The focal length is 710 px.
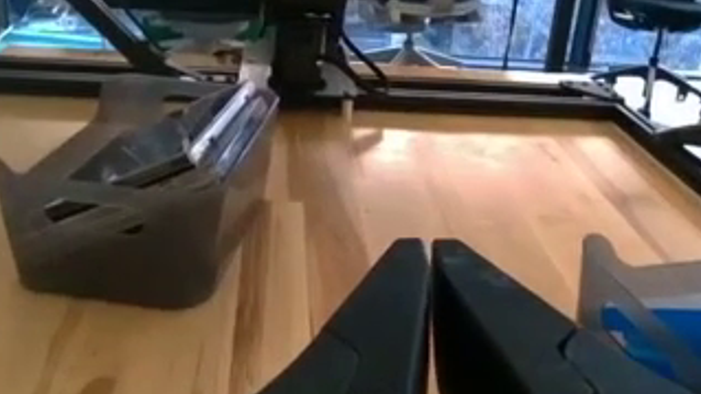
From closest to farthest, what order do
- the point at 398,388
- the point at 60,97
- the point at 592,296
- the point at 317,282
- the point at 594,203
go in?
1. the point at 398,388
2. the point at 592,296
3. the point at 317,282
4. the point at 594,203
5. the point at 60,97

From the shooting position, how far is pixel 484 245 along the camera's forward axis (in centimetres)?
53.3

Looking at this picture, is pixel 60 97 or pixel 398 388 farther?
pixel 60 97

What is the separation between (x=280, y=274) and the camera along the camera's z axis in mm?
478

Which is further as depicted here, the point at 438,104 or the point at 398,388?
the point at 438,104

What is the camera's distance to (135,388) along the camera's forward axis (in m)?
0.37

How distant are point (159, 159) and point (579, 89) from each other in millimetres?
583

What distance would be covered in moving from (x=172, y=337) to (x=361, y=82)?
0.44 m

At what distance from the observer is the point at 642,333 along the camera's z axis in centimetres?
33.5

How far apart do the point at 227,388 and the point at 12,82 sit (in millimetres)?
502

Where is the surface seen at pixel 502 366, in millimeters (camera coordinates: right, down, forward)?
(14, 16, 68)

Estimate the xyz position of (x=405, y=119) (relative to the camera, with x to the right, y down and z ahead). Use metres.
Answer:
(0.059, -0.083, 0.760)

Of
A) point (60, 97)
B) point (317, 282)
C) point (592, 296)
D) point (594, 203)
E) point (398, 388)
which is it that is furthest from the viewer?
point (60, 97)

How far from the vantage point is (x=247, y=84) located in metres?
0.53

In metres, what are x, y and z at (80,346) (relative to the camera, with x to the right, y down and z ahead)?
(-0.148, 0.081, 0.398)

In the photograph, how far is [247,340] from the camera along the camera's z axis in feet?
1.36

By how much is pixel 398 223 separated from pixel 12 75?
449 mm

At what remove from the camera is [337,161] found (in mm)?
649

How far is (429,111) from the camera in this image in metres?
0.79

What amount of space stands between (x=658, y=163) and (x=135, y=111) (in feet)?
1.65

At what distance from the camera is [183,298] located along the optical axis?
1.414ft

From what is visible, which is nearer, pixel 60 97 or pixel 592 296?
pixel 592 296
